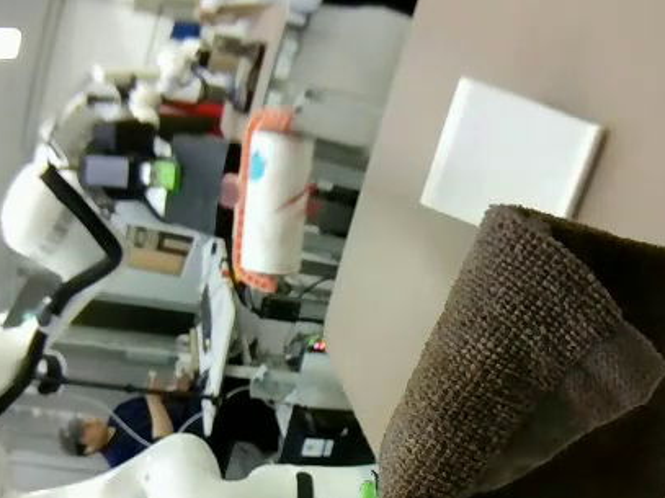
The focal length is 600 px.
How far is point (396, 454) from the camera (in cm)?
12.1
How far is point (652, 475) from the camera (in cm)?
15.4
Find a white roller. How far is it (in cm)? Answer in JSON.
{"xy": [281, 159], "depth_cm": 40.6}
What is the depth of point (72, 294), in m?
0.647
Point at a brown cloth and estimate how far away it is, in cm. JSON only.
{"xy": [540, 417], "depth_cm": 11.8}
